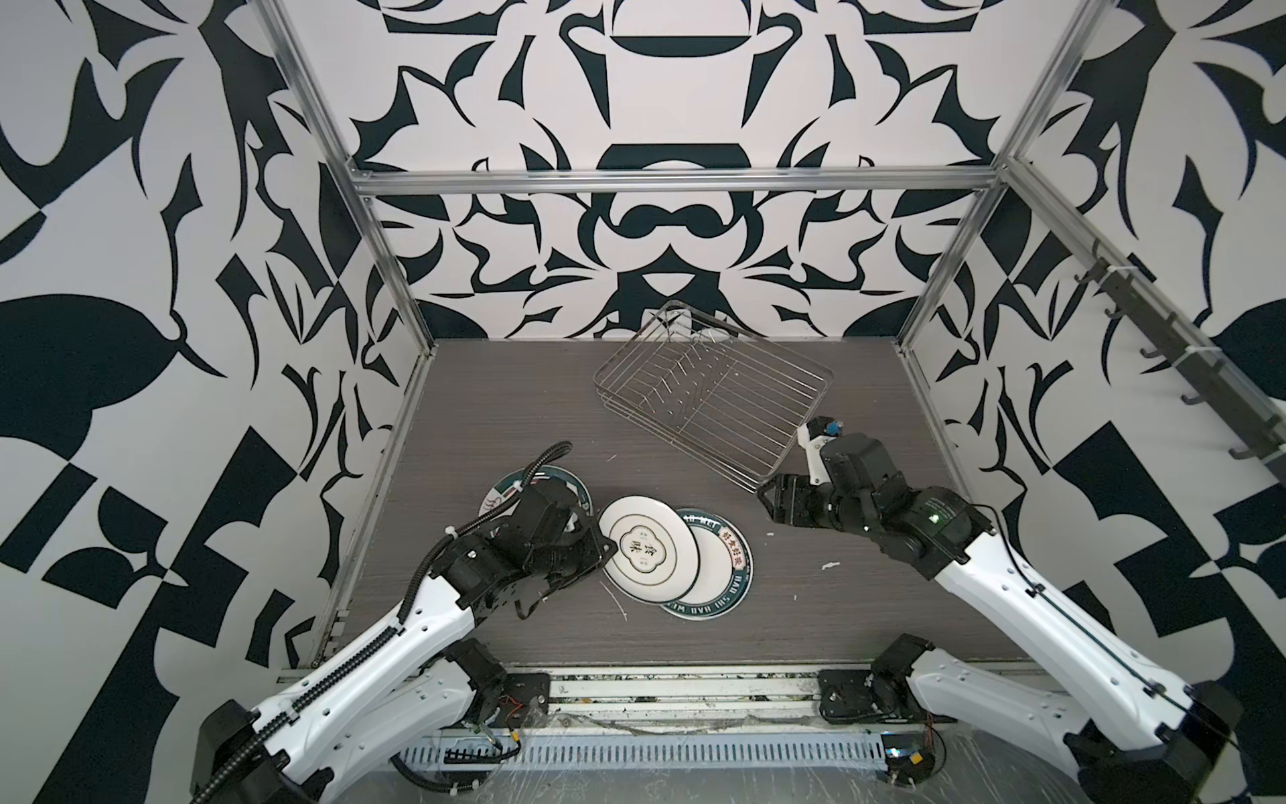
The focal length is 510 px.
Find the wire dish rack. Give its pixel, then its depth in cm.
(735, 400), 109.6 cm
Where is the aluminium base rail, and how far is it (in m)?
(615, 703), 0.766 m
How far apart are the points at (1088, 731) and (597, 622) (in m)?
0.611
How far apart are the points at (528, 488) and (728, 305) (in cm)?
76.8
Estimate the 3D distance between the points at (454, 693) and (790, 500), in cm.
47.5
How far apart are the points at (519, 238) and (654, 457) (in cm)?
53.2
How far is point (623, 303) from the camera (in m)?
1.184
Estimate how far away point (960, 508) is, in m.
0.510
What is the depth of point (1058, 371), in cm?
81.9
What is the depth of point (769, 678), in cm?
78.7
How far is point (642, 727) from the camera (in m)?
0.738
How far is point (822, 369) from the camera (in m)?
1.040
